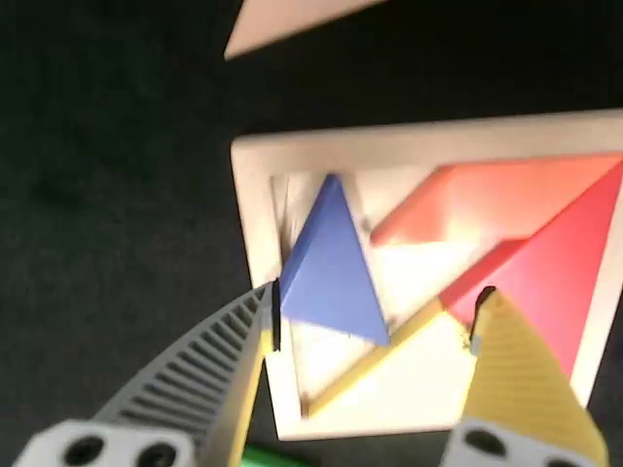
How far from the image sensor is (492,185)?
129mm

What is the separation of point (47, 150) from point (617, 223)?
171 millimetres

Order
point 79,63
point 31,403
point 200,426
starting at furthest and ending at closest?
point 31,403
point 79,63
point 200,426

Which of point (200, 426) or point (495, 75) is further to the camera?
point (495, 75)

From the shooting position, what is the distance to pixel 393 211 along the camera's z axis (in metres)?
0.135

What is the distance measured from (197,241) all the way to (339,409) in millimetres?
86

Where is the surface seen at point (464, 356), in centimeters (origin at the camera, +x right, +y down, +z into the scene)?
(6.0, 4.7, 16.2)

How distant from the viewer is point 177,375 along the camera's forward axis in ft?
0.292

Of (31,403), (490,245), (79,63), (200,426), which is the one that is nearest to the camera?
(200,426)

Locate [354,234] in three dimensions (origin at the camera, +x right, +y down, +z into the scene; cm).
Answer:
(1.6, 0.2, 13.4)

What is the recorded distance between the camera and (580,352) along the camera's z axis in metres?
0.157

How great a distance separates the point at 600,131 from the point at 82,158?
0.146 m

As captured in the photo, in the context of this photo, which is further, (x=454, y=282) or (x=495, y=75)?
(x=454, y=282)

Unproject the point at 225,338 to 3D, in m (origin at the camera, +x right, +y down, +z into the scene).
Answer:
(-0.017, 0.026, 0.103)

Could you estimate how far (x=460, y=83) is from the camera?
121 mm

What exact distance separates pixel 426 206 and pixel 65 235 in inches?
4.40

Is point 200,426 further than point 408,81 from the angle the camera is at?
No

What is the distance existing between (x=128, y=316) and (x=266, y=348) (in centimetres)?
6.6

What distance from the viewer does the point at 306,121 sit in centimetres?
12.5

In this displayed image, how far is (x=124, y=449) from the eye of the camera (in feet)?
0.224

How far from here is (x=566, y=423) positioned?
0.078 m

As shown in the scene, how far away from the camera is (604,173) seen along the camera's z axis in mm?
127

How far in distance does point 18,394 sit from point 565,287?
20.1 cm
